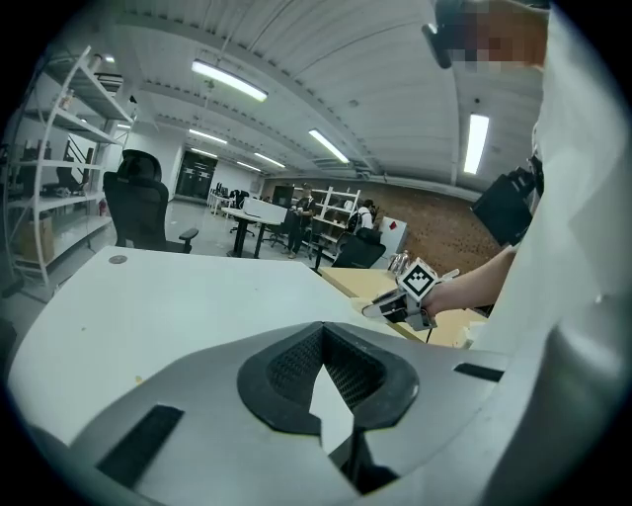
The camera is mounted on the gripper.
Query: is pixel column 325, row 116 more distant from the lens than pixel column 204, row 161
Answer yes or no.
Result: no
Query: Which sits further from the lens, pixel column 431, row 189 or pixel column 294, row 156?
Result: pixel column 294, row 156
Query: How far off is pixel column 185, row 258 from whoever took this picture (meters)? Leave out the unit.
Result: 0.39
Query: pixel column 412, row 219 or pixel column 332, row 172 nearer to camera
Result: pixel column 412, row 219
Query: Could you work out the distance between pixel column 332, row 172 and pixel column 185, row 258 (meters)? Leave out the unit.
Result: 4.80
Query: how far is pixel column 431, row 189 from pixel column 294, row 156 in real life
(Unit: meters) Leave out the unit.
Result: 4.14
